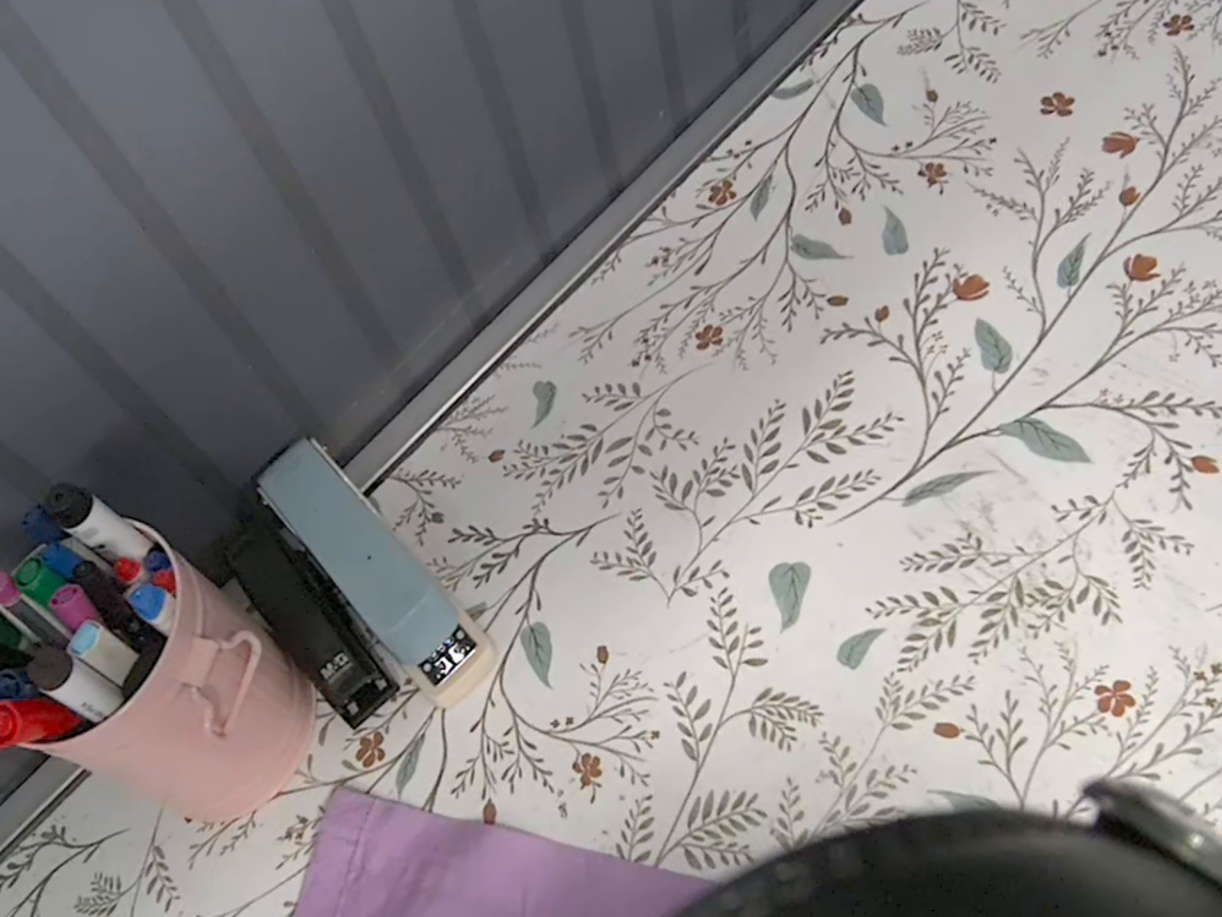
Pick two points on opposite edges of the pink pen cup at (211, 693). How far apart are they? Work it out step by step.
Physical size ≈ 8.3 cm
Edge pixels: (141, 793), (259, 627)
Size in the image = √((259 - 141)² + (793 - 627)²) = 204 px
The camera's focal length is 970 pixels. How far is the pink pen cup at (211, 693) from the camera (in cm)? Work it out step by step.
Depth = focal length × physical size / size in the image = 970 × 8.3 / 204 = 39.5 cm
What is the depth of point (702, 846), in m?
0.402
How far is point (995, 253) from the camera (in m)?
0.481
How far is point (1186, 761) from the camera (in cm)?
37.0
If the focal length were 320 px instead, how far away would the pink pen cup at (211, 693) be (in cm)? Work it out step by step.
Depth = focal length × physical size / size in the image = 320 × 8.3 / 204 = 13.0 cm
